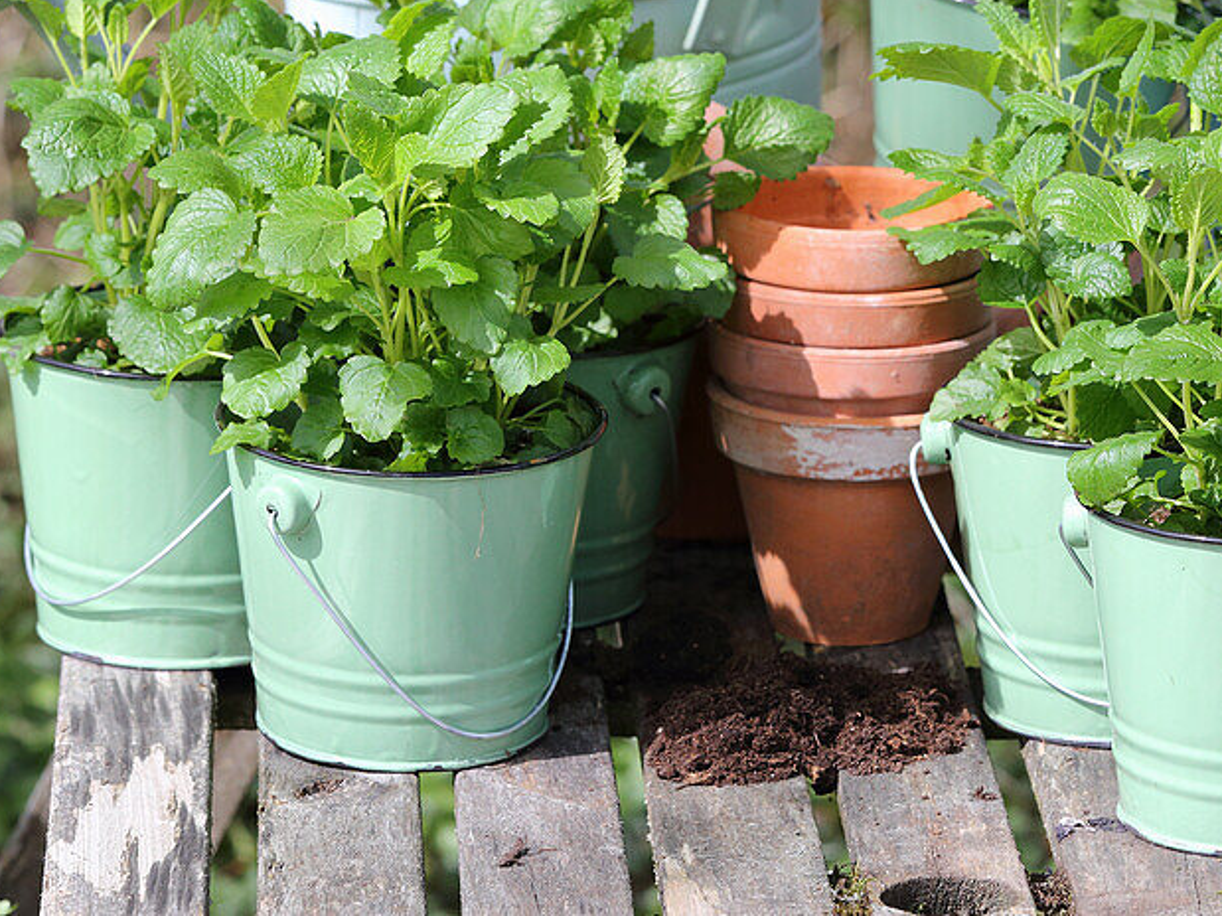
Is the breadth of the stacked terracotta pot at (838, 397) smaller than 0.46 ft? Answer yes or no.
yes
Distance of the pile of potting soil at (802, 721) from the lens?
4 ft
Tell me the distance from the viewpoint to the stacked terracotta pot at (838, 397).
4 ft
Which is larger when measured along its greatest length, the stacked terracotta pot at (838, 397) or the terracotta pot at (836, 374)?
the stacked terracotta pot
